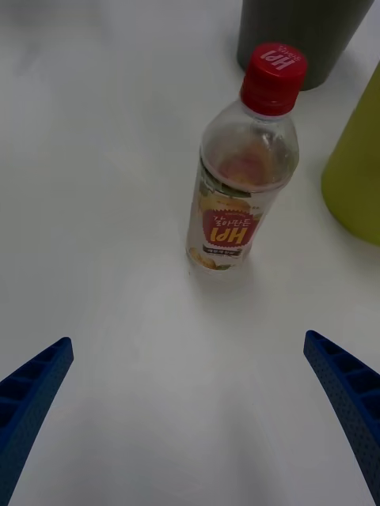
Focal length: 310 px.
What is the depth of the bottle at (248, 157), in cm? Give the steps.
Physical size ≈ 6.3 cm
Endpoints: (204, 135), (290, 178)
Size in the image = √((290 - 204)² + (178 - 135)²) = 96 px
Distance = focal length · physical size / size in the image = 310 · 6.3 / 96 = 20.3 cm
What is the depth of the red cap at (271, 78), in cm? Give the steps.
Physical size ≈ 2.8 cm
Endpoints: (247, 71), (299, 87)
Size in the image = √((299 - 247)² + (87 - 71)²) = 54 px
Distance = focal length · physical size / size in the image = 310 · 2.8 / 54 = 16.1 cm
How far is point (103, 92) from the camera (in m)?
0.443
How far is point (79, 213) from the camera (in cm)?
34.7
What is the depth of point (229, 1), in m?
0.581
